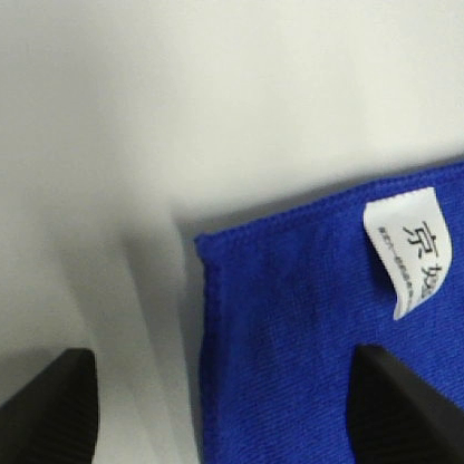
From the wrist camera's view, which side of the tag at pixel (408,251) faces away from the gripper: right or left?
right
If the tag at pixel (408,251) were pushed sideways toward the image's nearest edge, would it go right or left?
right
